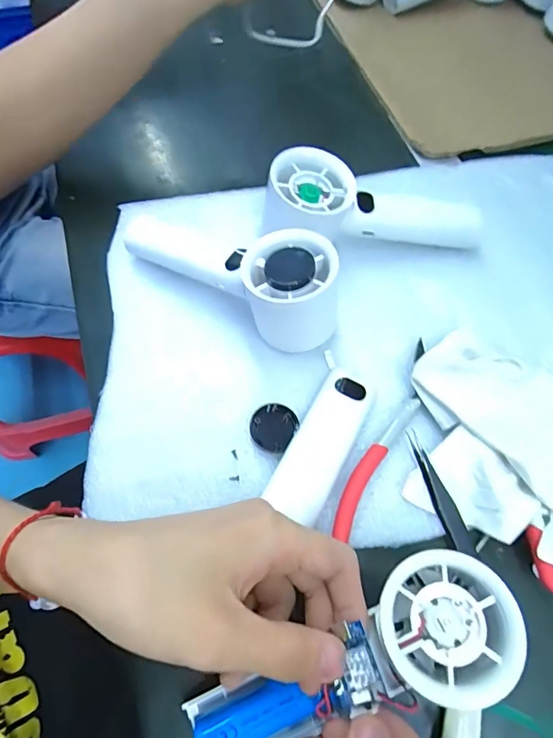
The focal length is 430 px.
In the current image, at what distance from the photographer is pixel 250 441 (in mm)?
265

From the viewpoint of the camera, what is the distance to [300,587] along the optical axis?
0.208m

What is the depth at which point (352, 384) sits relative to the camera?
0.269 metres

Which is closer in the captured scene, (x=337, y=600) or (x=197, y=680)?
(x=337, y=600)

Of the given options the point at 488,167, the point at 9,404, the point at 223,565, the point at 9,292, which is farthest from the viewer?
the point at 9,404

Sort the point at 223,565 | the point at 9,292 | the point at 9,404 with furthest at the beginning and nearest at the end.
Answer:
the point at 9,404 > the point at 9,292 > the point at 223,565

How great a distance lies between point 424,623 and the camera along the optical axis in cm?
19.5

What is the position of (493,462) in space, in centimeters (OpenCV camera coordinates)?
(12.2, 5.3, 24.2)

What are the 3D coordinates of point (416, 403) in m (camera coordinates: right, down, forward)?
(0.088, 0.022, 0.272)

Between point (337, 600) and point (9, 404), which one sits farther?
point (9, 404)

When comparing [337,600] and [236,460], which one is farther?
[236,460]

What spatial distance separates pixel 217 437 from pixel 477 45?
498mm

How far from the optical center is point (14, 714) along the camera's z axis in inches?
11.09

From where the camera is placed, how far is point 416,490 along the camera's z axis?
0.834ft

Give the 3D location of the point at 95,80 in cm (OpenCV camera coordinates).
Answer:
(-12.5, -19.9, 29.8)

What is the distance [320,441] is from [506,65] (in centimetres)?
47.9

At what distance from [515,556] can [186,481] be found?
0.195 metres

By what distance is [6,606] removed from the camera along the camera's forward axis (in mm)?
323

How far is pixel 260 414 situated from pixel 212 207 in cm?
17.0

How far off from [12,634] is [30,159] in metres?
0.351

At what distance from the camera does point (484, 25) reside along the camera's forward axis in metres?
0.458

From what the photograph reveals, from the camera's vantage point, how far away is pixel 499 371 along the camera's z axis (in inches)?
10.26

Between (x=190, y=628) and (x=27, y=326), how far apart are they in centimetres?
54.2
